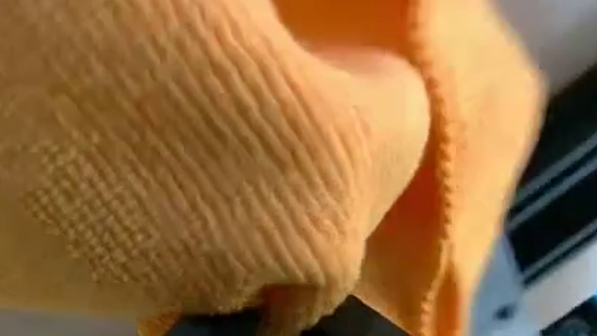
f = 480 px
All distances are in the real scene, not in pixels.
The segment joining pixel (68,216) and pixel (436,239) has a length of 7.0 cm.
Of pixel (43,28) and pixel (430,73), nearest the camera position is pixel (43,28).
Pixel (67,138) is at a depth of 7.1 cm.
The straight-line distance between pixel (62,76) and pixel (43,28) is 0.7 cm.
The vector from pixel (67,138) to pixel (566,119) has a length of 18.2 cm.
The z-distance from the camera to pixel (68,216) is 7.5 cm.
